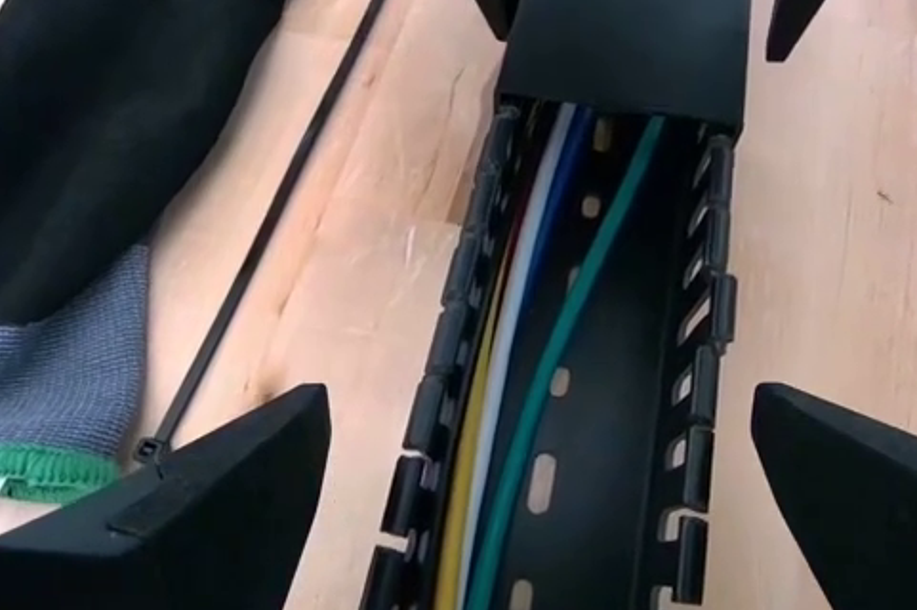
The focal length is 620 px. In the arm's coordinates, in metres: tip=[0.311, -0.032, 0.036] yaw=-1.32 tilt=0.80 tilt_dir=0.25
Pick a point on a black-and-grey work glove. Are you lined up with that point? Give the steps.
Black-and-grey work glove: pixel (50, 164)
Where the gripper would land if lowered straight down: (538, 457)
Error right in the picture ≈ -0.133 m
Error up in the picture ≈ 0.080 m
Picture right, in the arm's axes = (cos(yaw), sin(yaw)) = (cos(-1.32), sin(-1.32)) = (0.248, -0.969)
Picture up, in the arm's axes = (-sin(yaw), cos(yaw)) = (0.969, 0.248)
Move = error right × picture right + error up × picture up = -0.133 × (0.248, -0.969) + 0.080 × (0.969, 0.248) = (0.045, 0.149) m
Target = tip + move = (0.311, -0.032) + (0.045, 0.149) = (0.356, 0.117) m
Length of the move = √(0.045² + 0.149²) = 0.156 m
Lined up (within 0.02 m)? 0.156 ≥ 0.02, so no
